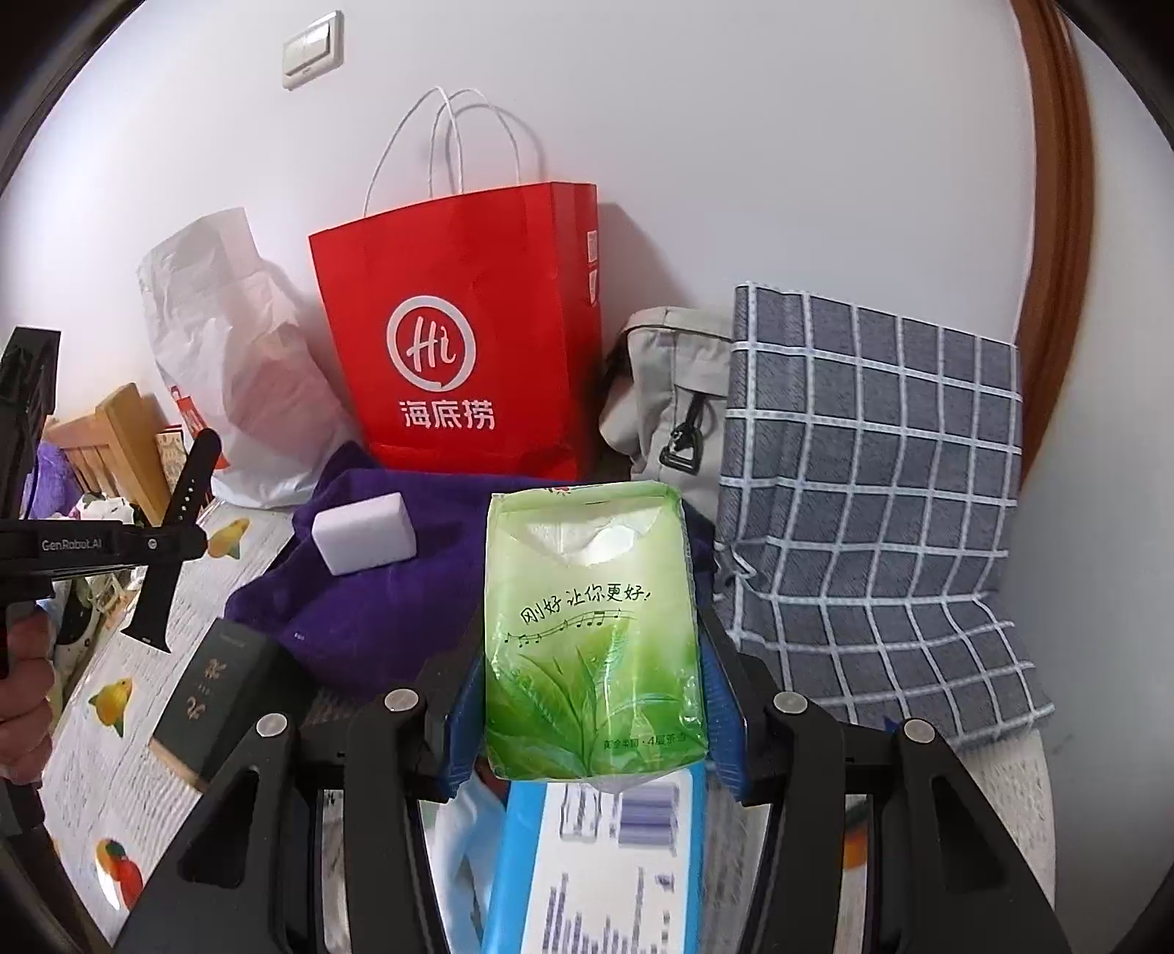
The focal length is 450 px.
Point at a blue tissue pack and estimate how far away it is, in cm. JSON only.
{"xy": [595, 867], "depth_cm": 14.1}
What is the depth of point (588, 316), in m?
0.36
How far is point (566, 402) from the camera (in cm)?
35.3
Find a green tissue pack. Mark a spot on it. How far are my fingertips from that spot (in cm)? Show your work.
Where the fingertips would meet: at (599, 623), depth ≈ 12.9 cm
Green tissue pack: at (593, 639), depth ≈ 10.2 cm
Ahead = object depth − fingertip depth = 10.2 − 12.9 = -2.7 cm
Right of the fingertips ≈ -0.2 cm
Down from the fingertips ≈ -0.4 cm
Straight-line distance = √(ahead² + right² + down²) = √((-2.7)² + (-0.2)² + (-0.4)²) = 2.7 cm
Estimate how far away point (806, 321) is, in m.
0.25
